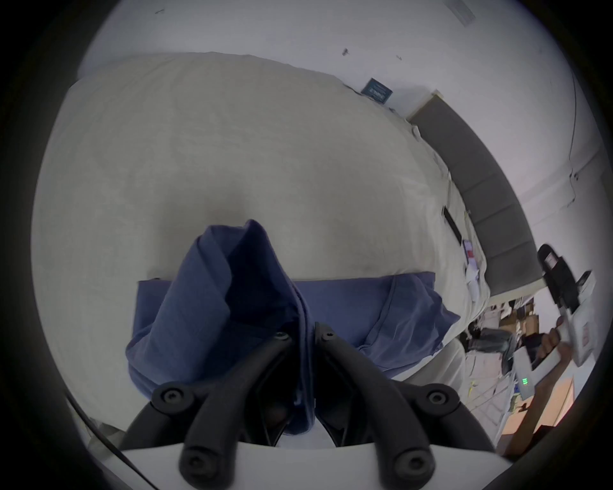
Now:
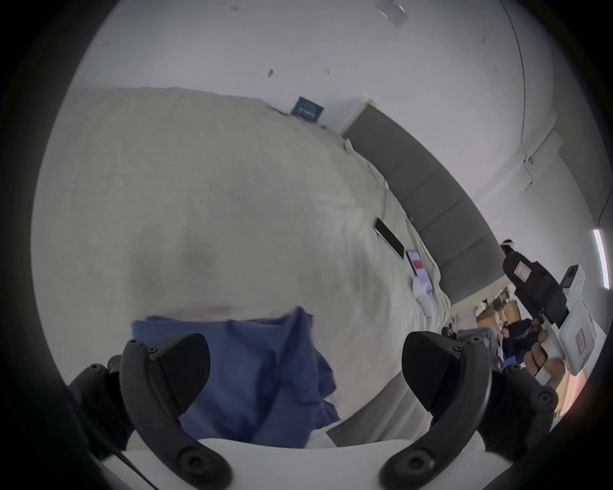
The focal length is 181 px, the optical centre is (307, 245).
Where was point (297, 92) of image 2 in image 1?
[369, 74]
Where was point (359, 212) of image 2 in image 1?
[433, 199]
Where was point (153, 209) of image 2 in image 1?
[286, 169]
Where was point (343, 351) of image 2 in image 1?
hidden
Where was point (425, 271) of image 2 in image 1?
[474, 261]
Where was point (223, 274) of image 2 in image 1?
[355, 237]
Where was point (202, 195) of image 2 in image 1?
[326, 164]
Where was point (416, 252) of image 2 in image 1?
[469, 242]
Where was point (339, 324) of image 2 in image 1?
hidden
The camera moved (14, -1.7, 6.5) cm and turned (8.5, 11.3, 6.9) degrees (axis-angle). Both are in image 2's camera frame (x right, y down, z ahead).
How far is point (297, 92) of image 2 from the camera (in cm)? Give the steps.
Match in image 1: (369, 74)
Lens distortion: too large to triangulate
Depth: about 78.4 cm
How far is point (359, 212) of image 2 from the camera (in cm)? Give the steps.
Match in image 1: (433, 199)
Lens distortion: too large to triangulate
Depth: about 52.6 cm
